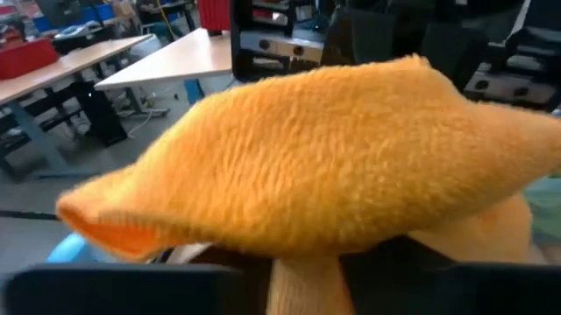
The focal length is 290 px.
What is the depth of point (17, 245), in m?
1.970
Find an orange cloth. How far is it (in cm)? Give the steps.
Position in the image: (324, 160)
Edges: (291, 76), (326, 253)
Span in pixels = √((326 - 291)² + (253 - 76)²) = 180 px
Real span ≈ 4.4 cm
Depth = focal length · real span / span in pixels = 290 · 4.4 / 180 = 7.1 cm
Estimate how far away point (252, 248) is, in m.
0.064
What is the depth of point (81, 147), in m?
3.190
